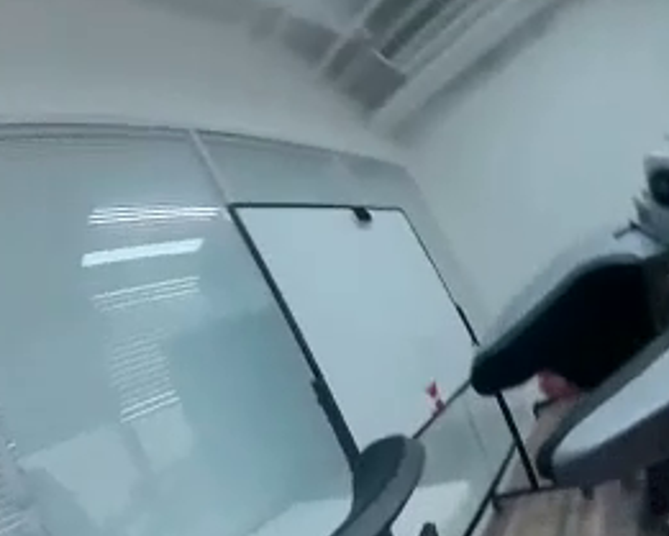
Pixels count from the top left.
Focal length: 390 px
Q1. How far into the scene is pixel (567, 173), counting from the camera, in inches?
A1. 108 in.

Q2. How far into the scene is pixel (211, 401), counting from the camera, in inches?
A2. 43 in.

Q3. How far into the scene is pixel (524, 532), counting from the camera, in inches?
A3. 62 in.

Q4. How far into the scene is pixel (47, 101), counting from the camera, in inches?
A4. 49 in.

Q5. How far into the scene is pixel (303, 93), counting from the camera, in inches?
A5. 109 in.

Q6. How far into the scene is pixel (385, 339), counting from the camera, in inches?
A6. 53 in.

